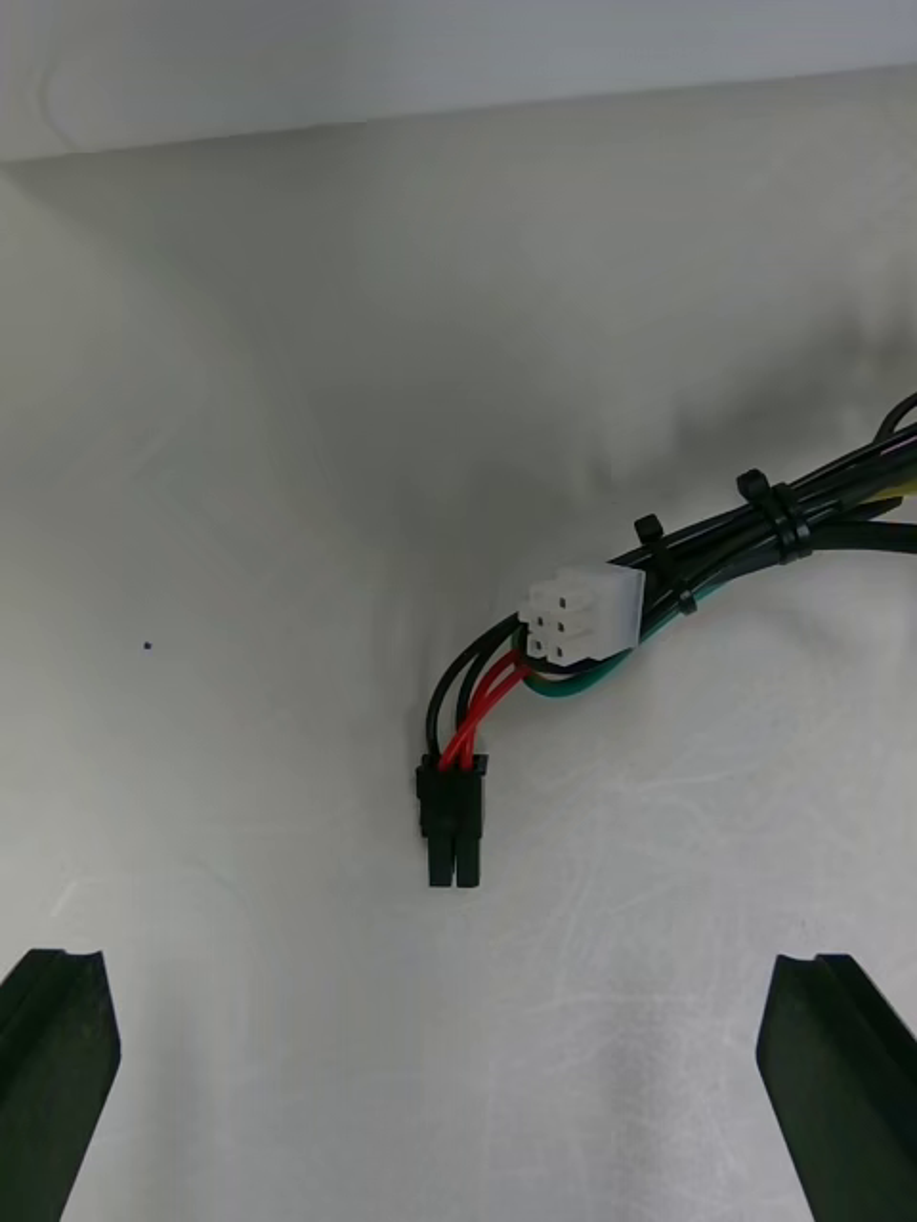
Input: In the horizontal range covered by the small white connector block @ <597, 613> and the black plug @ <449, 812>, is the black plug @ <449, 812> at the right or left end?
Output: Left
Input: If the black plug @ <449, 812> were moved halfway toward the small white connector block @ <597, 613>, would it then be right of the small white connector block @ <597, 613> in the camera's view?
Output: No
